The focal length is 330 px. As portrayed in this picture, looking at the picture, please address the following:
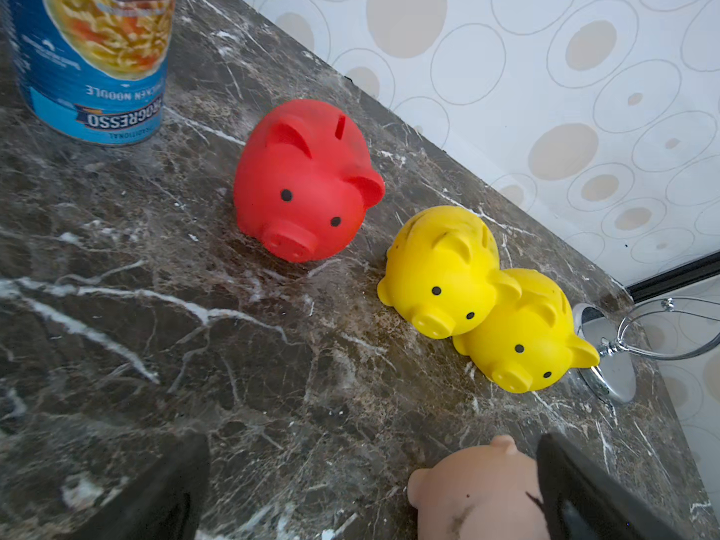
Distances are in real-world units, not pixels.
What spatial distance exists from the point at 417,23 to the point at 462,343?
39.7 centimetres

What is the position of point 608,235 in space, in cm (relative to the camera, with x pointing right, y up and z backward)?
(51.7, 6.8, -67.2)

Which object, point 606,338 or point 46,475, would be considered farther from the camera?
point 606,338

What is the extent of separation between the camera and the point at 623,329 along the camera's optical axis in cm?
48.3

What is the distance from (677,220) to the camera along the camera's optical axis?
622 millimetres

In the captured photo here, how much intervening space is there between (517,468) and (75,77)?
1.150 ft

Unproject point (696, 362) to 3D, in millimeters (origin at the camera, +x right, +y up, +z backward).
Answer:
(671, -173, -643)

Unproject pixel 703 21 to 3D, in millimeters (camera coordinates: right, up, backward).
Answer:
(430, 292, -396)

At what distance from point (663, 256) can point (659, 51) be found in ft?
1.455

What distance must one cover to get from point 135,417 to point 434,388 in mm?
235

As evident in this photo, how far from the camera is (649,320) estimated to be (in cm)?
73.7

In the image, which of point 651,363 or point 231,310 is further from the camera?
point 651,363

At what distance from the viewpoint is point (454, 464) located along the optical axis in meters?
0.231

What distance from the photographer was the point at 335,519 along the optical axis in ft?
0.741

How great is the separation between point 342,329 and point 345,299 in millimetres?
27

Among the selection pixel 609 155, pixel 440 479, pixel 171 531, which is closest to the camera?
pixel 171 531

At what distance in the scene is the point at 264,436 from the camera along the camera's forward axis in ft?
0.735

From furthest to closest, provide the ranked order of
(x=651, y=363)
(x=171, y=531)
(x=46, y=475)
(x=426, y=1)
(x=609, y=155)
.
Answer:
1. (x=651, y=363)
2. (x=609, y=155)
3. (x=426, y=1)
4. (x=46, y=475)
5. (x=171, y=531)

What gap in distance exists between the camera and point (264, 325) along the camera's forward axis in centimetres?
25.5

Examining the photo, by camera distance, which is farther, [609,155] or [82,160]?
[609,155]

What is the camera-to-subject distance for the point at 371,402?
10.87 inches

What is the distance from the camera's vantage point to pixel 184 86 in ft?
1.012

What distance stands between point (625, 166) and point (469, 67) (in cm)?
32.8
